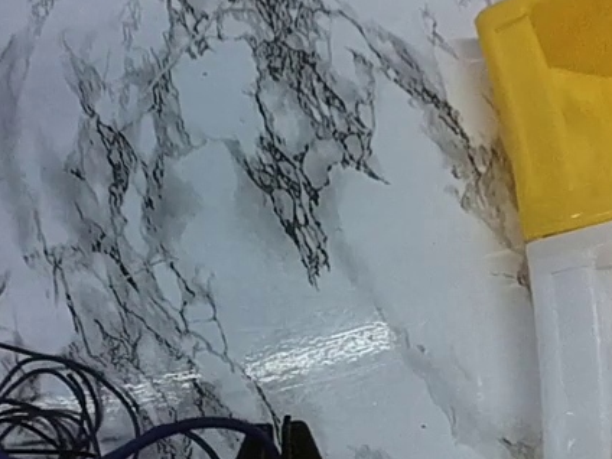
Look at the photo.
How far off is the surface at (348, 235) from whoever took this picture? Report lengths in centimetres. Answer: 21.6cm, roughly.
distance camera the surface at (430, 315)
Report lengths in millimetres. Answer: That's 213mm.
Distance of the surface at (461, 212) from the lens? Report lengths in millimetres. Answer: It's about 228mm away.
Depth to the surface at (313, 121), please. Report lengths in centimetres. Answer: Roughly 22.8cm.
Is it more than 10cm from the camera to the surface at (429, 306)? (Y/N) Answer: Y
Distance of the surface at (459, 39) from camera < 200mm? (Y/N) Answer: N
